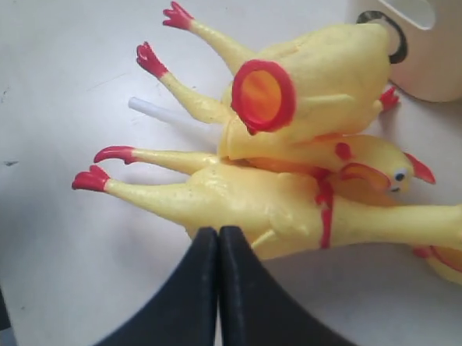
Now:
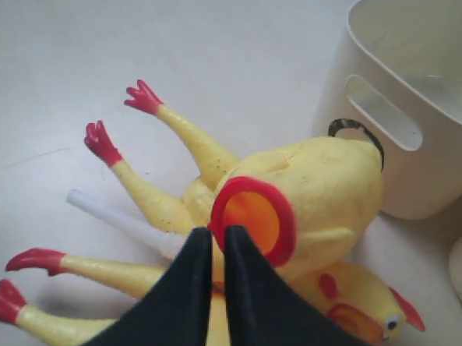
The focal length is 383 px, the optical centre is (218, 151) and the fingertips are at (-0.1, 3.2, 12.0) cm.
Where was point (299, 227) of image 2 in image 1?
[298, 93]
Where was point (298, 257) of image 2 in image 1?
[299, 119]
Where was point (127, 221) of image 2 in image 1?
[176, 116]
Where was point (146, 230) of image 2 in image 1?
[192, 123]
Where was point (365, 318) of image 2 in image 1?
[375, 172]
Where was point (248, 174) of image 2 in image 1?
[257, 58]
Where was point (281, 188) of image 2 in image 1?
[282, 64]
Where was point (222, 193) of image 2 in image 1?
[237, 76]
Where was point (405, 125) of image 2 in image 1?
[420, 6]
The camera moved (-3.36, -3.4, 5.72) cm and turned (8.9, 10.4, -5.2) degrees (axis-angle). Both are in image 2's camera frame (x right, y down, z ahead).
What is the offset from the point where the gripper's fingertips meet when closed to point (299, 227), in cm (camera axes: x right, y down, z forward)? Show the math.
Same point in image 1: (298, 93)
Lens distortion: small
With the camera's turn undone = (298, 93) rotated by (-8.9, -10.4, 5.2) degrees = (229, 158)
Parallax in x = 229 - 299 = -70 px
Pixels from centre = 229 - 218 = 11 px
Depth = (focal length * move right - pixels from centre * move ahead) / parallax = (383 * (-3.36) - 11 * 5.72) / (-70) = (-1286.88 - 62.92) / (-70) = -1349.8 / (-70) = 19.3 cm
Right of the camera = (x - centre x) * depth / focal length = (299 - 218) * 19.3 / 383 = 4.1 cm
Down from the camera = (y - centre y) * depth / focal length = (227 - 151) * 19.3 / 383 = 3.8 cm
From the fingertips = (right, down, depth) - fingertips = (4.1, 3.8, 19.3) - (-0.1, 3.2, 12.0) = (4.2, 0.6, 7.3) cm
Between the fingers? no
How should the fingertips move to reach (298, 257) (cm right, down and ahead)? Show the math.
Same point in image 1: (299, 119)
Lens distortion: small
With the camera's turn undone = (299, 119) rotated by (-8.9, -10.4, 5.2) degrees = (228, 183)
Parallax in y = 183 - 257 = -74 px
Pixels from centre = 183 - 151 = 32 px
Depth = (focal length * move down - pixels from centre * move ahead) / parallax = (383 * (-3.4) - 32 * 5.72) / (-74) = (-1302.2 - 183.04) / (-74) = -1485.24 / (-74) = 20.1 cm
Right of the camera = (x - centre x) * depth / focal length = (298 - 218) * 20.1 / 383 = 4.2 cm
Down from the camera = (y - centre y) * depth / focal length = (257 - 151) * 20.1 / 383 = 5.6 cm
From the fingertips = (right, down, depth) - fingertips = (4.2, 5.6, 20.1) - (-0.1, 3.2, 12.0) = (4.3, 2.4, 8.1) cm
Between the fingers? no
